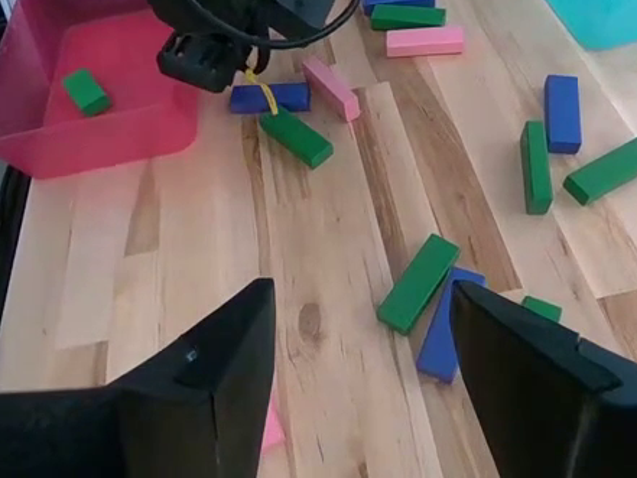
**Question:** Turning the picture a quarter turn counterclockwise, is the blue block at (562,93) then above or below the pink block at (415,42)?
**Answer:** above

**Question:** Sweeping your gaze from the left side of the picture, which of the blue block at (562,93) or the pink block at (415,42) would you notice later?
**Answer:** the blue block

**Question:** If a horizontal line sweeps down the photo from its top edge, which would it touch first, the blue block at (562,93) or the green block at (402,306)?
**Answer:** the blue block

